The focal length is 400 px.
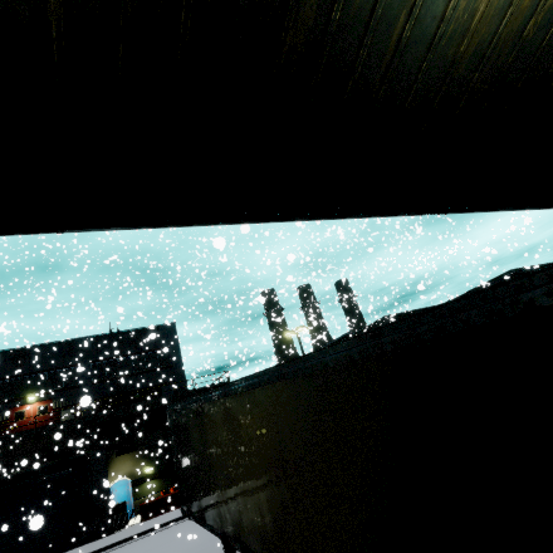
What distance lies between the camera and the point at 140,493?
34.6 metres

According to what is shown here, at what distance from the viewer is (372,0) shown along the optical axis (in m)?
3.76

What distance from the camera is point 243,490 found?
7.37 metres

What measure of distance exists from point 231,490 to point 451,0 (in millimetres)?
8388

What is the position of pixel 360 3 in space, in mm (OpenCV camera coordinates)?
(824, -2697, 3722)

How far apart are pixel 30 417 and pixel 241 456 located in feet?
110

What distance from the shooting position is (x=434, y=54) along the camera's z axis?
4501 millimetres

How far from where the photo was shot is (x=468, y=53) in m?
4.69

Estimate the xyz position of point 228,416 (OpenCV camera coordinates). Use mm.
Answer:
(-889, 2541, 7693)

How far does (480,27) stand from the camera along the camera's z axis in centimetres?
450

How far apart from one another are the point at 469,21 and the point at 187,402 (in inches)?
370

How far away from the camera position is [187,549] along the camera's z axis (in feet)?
53.4

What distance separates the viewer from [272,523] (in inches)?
252

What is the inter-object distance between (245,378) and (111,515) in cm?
2526

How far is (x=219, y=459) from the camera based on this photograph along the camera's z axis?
8404 mm

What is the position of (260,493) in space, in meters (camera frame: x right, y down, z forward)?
(-0.24, 3.37, 6.68)
